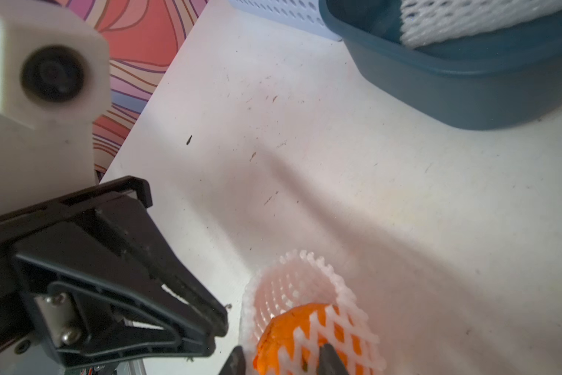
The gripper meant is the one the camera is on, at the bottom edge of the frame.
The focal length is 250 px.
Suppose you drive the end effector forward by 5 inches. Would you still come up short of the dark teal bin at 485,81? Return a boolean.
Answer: False
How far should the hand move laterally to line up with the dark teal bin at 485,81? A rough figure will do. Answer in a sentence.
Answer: My estimate is 3 inches right.
